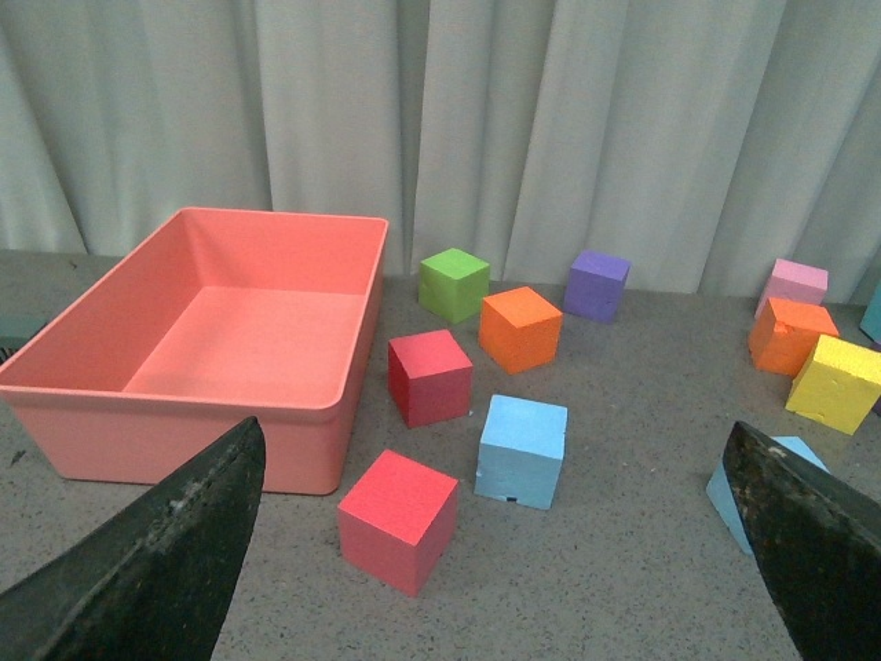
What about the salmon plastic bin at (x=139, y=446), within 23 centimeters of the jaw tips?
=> No
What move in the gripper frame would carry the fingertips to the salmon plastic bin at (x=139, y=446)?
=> Left: 23.0 centimeters, down: 20.2 centimeters, forward: 22.8 centimeters
